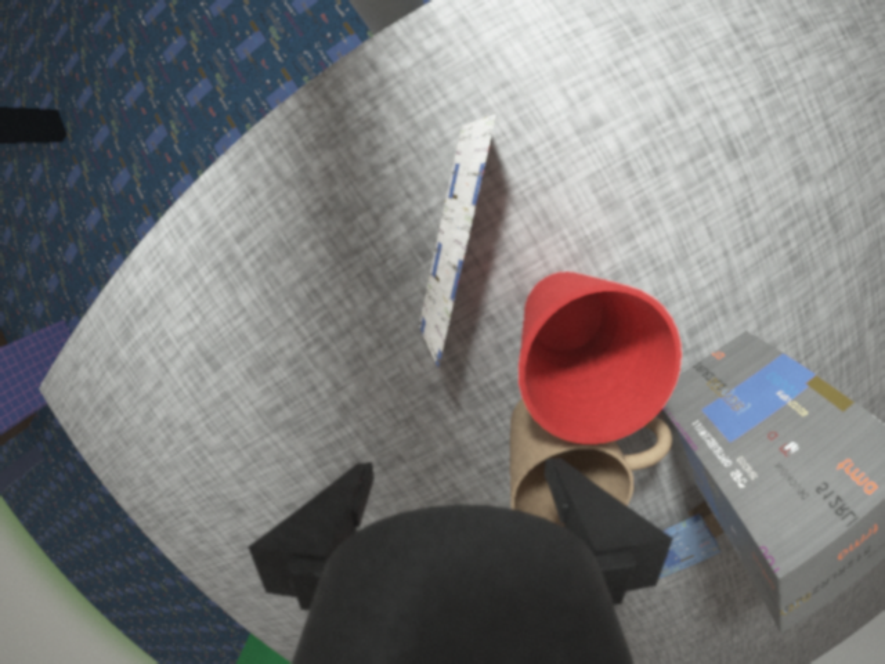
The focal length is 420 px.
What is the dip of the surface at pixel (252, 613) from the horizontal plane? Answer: Around 0°.
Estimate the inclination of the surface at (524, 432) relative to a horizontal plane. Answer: Around 87°.
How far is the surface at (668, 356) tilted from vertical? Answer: Around 8°.
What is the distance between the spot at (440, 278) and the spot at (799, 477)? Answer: Around 23cm.
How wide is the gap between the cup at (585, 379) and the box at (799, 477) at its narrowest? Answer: Around 5cm.
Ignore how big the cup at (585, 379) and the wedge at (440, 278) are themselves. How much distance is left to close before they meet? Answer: Around 4cm.
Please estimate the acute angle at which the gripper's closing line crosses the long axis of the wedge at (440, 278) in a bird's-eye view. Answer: Around 76°.
